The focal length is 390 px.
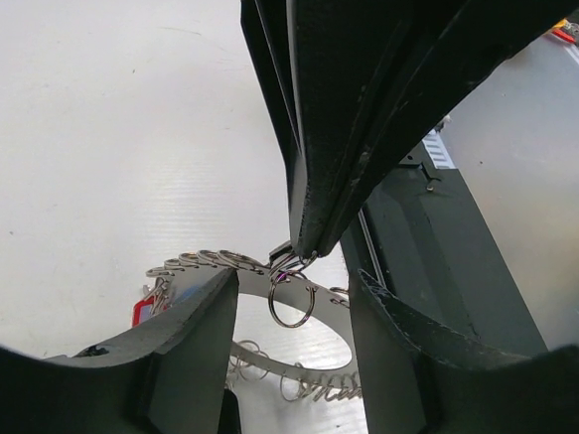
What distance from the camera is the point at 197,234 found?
323mm

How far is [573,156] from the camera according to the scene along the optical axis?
515 millimetres

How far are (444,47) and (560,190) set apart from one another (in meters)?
0.501

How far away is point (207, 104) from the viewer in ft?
1.351

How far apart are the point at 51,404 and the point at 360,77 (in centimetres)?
6.9

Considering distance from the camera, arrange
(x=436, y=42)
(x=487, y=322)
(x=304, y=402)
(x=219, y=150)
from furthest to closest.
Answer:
(x=219, y=150), (x=487, y=322), (x=304, y=402), (x=436, y=42)

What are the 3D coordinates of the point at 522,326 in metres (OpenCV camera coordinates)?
(0.210, 0.098, 0.341)

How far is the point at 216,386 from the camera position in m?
0.109

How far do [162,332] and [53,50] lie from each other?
0.430m

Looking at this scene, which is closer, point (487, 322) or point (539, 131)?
point (487, 322)

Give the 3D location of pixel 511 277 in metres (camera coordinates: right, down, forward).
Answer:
(0.217, 0.059, 0.371)

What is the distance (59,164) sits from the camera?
1.081ft

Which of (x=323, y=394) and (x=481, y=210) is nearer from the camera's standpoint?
(x=323, y=394)

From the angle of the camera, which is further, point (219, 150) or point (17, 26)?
point (17, 26)

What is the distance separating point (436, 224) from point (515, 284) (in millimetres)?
94

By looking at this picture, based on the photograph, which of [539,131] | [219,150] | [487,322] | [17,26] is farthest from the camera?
[539,131]

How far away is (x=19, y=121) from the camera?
34.5 cm

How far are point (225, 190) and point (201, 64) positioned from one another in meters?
0.178

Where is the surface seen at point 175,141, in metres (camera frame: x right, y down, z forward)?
(-0.108, -0.071, 0.374)

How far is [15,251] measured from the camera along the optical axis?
280 mm

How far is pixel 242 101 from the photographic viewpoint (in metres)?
0.426

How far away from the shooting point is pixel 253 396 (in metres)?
0.262

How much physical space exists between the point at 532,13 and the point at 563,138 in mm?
585
